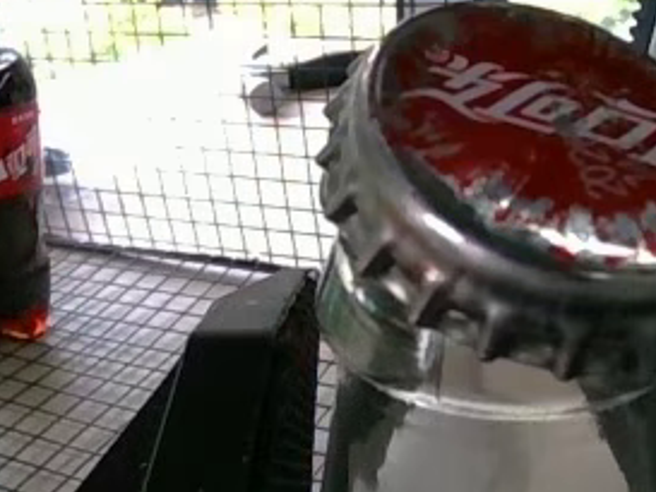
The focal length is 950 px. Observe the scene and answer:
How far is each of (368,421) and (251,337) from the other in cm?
1.2

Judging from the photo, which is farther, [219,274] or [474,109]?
[219,274]

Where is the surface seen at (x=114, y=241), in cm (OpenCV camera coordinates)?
(-10.2, -0.3, 46.5)

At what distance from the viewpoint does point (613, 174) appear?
0.068 m

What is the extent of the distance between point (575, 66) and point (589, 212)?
0.061ft

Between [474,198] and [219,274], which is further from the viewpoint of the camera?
[219,274]

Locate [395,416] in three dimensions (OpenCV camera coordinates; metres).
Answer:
(0.005, 0.013, 0.073)

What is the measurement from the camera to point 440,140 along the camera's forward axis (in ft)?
0.225

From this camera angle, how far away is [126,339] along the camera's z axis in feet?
1.291

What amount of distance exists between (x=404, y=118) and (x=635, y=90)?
2.1 cm

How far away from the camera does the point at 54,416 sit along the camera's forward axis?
34.7 cm

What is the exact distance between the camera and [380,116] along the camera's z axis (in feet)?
0.230

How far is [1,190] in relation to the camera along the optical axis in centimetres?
35.7

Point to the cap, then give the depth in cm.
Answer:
[553, 174], 6.7 cm

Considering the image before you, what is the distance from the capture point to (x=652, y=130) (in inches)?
2.87

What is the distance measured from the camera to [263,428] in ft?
0.235
